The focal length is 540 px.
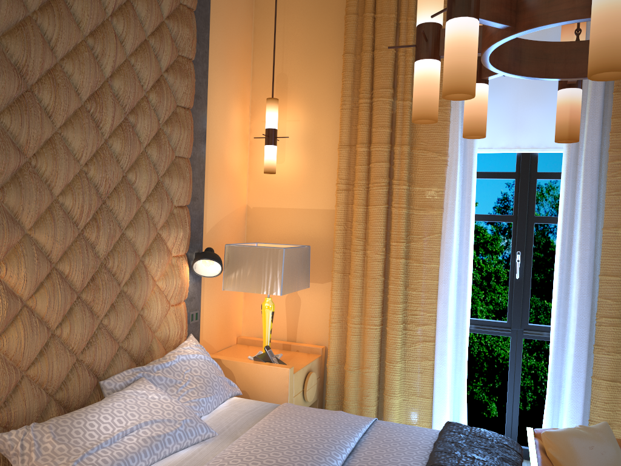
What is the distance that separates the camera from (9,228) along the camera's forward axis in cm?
209

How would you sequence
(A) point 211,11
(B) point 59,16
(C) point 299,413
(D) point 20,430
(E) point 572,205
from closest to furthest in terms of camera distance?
(D) point 20,430
(B) point 59,16
(C) point 299,413
(E) point 572,205
(A) point 211,11

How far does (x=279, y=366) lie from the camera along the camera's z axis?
3345mm

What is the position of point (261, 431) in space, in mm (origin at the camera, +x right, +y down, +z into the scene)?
(-229, 877, 2518)

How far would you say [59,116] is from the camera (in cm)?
230

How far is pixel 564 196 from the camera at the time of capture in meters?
3.30

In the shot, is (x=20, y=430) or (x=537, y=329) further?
(x=537, y=329)

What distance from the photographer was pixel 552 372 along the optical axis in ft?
11.0

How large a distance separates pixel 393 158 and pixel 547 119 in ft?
3.50

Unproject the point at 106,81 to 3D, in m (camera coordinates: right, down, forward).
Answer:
(-0.98, -0.78, 2.58)

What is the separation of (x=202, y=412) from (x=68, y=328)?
809mm

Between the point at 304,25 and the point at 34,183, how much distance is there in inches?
97.8

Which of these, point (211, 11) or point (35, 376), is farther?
point (211, 11)

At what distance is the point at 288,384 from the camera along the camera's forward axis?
3318mm

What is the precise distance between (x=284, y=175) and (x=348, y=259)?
33.0 inches

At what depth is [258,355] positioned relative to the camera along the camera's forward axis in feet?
11.4

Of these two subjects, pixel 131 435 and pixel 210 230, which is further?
pixel 210 230

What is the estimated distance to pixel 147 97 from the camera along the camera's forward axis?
2880 millimetres

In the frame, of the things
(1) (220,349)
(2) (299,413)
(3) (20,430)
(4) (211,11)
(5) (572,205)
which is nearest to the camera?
(3) (20,430)

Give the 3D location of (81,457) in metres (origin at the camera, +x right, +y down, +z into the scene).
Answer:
(-0.87, 0.81, 2.04)

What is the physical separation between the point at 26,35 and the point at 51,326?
120 centimetres

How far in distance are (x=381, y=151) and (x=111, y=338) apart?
2.02 metres

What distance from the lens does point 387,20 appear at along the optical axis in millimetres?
3536
